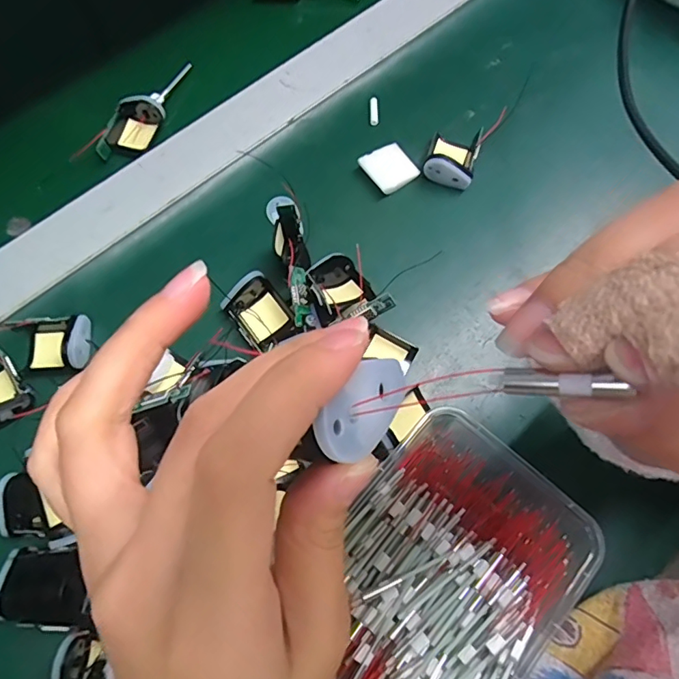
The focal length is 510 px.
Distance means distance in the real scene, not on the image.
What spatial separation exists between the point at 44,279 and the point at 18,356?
0.057 m

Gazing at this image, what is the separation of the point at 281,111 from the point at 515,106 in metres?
0.188

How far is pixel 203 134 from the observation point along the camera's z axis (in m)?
0.387

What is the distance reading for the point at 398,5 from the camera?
0.438 meters

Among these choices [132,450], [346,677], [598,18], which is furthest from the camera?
[598,18]

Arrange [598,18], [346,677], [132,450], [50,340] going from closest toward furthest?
1. [132,450]
2. [346,677]
3. [50,340]
4. [598,18]

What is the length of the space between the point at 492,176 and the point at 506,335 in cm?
31.9

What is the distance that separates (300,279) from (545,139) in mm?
237

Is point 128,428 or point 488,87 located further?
point 488,87

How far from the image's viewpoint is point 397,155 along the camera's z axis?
385 mm

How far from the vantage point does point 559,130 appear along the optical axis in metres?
0.412

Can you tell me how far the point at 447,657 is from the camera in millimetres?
243

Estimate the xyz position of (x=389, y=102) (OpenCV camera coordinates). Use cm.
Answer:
(4.0, -18.9, 40.5)

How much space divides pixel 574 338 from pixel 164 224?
1.109 ft

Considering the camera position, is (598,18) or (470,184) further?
(598,18)

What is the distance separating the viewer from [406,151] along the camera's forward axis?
1.280ft

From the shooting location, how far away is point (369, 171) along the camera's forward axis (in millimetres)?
378

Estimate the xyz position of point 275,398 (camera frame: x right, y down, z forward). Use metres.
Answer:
(-0.013, 0.012, 0.101)

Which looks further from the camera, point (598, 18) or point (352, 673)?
point (598, 18)

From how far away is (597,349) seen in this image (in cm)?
8.9

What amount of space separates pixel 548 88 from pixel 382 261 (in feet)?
0.711

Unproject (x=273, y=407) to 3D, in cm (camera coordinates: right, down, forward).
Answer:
(-1.3, 1.3, 10.0)

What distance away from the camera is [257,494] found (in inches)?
3.75
